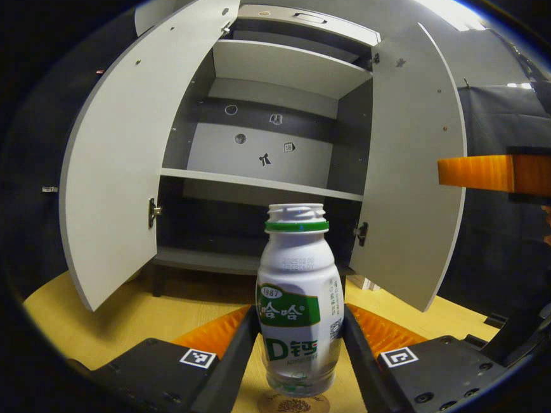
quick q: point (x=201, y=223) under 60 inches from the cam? Yes
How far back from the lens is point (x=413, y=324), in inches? Somewhere near 13.4 inches.
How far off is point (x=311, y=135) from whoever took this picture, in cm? Somewhere near 69.9 centimeters.
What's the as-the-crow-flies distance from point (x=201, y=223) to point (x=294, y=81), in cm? It comes to 66.1 centimeters.
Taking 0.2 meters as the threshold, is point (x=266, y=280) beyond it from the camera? No
